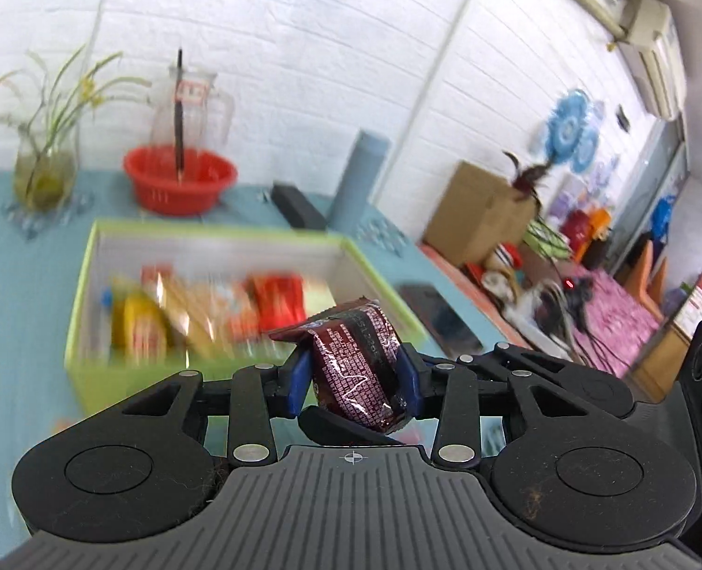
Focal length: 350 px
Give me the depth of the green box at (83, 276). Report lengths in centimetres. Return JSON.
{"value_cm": 20}
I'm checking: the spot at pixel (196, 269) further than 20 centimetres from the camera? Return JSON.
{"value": true}
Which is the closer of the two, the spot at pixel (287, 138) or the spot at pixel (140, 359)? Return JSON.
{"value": "spot at pixel (140, 359)"}
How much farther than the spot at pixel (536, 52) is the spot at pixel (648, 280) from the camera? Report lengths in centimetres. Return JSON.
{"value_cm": 159}
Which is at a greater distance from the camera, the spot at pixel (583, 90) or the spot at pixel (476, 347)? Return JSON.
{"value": "spot at pixel (583, 90)"}
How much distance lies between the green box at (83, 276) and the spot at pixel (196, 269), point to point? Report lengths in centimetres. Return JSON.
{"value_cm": 14}
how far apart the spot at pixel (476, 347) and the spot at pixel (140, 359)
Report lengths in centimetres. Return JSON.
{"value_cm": 42}
